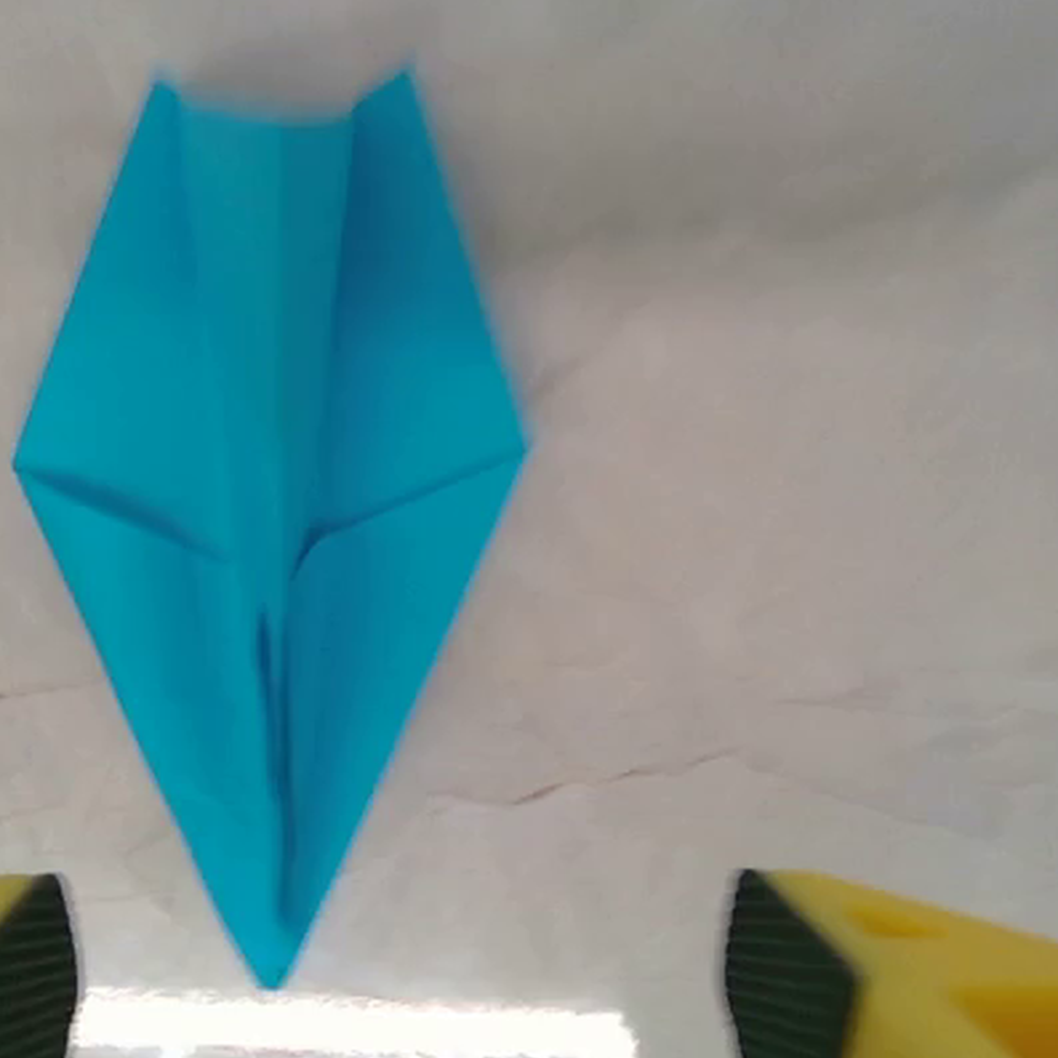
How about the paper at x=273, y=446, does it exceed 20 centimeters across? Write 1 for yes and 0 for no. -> 0
